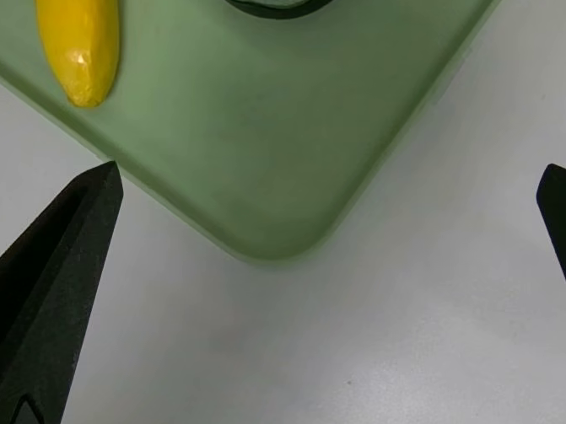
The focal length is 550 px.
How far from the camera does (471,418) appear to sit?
0.252 meters

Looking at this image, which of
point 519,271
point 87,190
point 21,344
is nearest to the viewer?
point 21,344

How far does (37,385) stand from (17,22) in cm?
24.9

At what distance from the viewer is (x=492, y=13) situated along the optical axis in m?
0.247

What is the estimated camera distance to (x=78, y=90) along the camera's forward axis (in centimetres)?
24.5

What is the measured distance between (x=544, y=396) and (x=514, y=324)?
0.035 meters

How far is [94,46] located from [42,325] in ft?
0.625

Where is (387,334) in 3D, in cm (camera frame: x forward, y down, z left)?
(25.6, 5.7, -4.9)

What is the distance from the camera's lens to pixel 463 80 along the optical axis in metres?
0.251

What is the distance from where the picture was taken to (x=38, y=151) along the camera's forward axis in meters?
0.273

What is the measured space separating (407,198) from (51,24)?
0.177 m

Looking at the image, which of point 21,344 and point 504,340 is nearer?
point 21,344

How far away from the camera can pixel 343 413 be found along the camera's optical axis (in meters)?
0.258

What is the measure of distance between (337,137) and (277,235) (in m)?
0.054

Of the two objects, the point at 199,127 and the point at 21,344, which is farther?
the point at 199,127

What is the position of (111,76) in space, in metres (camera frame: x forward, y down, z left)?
(0.254, -0.063, 0.080)

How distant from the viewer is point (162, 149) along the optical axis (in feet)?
0.872

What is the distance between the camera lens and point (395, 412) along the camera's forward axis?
0.839ft

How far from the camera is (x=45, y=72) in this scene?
272 mm

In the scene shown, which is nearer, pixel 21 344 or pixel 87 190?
pixel 21 344

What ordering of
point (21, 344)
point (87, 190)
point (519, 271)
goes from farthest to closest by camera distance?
point (519, 271), point (87, 190), point (21, 344)

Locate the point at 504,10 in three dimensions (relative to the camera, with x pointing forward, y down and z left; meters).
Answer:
(0.249, -0.092, -0.101)

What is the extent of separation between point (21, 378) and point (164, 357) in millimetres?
202
